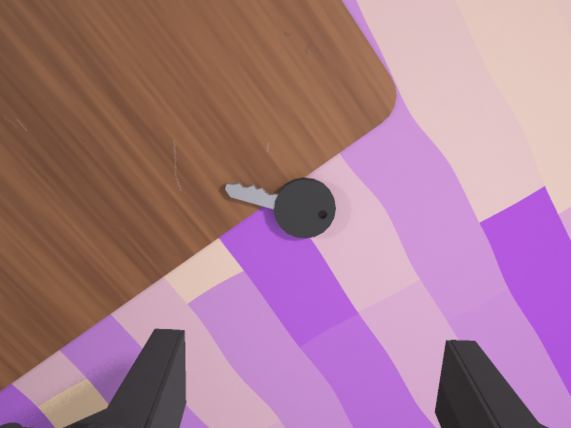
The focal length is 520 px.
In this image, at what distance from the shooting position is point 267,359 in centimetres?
24.7

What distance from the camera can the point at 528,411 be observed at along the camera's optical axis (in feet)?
0.32

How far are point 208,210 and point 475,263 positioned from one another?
121 mm

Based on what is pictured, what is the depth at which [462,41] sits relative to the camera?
0.20 meters

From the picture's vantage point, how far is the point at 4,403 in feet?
0.84

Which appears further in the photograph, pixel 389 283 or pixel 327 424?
pixel 327 424

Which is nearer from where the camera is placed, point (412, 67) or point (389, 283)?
point (412, 67)

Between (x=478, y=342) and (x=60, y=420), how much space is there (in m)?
0.21

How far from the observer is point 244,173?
8.52 inches

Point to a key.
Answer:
(293, 205)

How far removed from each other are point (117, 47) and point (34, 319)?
5.13 inches

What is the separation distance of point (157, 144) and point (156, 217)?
0.03m

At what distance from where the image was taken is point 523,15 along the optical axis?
0.20 meters

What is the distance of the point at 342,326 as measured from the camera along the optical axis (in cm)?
24.2

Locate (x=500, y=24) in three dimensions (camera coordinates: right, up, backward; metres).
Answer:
(0.083, 0.073, -0.198)

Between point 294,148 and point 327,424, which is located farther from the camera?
point 327,424

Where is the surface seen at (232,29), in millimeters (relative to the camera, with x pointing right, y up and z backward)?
(-20, 71, -198)

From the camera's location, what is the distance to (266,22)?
0.20m
